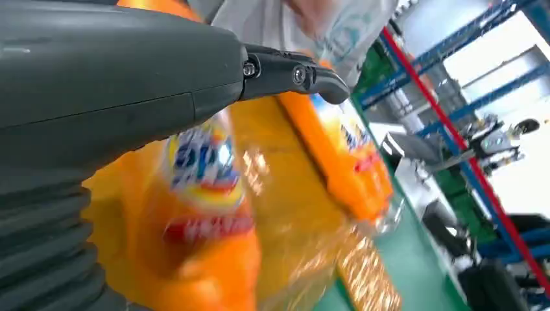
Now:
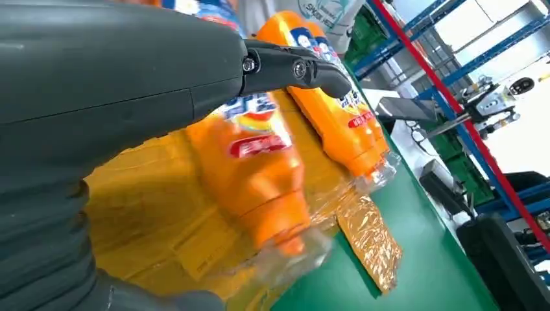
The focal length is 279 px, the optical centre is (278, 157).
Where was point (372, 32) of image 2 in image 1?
[381, 64]
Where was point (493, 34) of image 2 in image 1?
[499, 73]
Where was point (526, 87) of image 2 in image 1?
[532, 127]
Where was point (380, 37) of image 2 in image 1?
[388, 69]
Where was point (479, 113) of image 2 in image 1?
[483, 150]
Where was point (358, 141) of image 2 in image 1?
[364, 186]
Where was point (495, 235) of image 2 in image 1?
[499, 285]
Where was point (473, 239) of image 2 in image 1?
[475, 288]
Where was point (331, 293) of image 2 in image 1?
out of view
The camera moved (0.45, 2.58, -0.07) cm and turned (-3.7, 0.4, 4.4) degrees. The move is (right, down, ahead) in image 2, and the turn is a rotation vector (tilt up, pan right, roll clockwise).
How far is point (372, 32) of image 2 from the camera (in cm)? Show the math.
Same point in image 1: (381, 64)
Lens distortion: small
Corrected for the turn = (381, 64) rotated by (3.7, -0.4, -4.4) degrees = (373, 36)
Parallax in y = 36 - 32 = 4 px, too small to triangulate
Depth by eye ≈ 174.9 cm
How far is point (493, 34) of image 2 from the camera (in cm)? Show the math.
Same point in image 1: (499, 73)
Lens distortion: small
Corrected for the turn = (499, 73) rotated by (3.7, -0.4, -4.4) degrees = (493, 36)
Parallax in y = 36 - 34 = 2 px, too small to triangulate
Depth by eye ≈ 252.5 cm
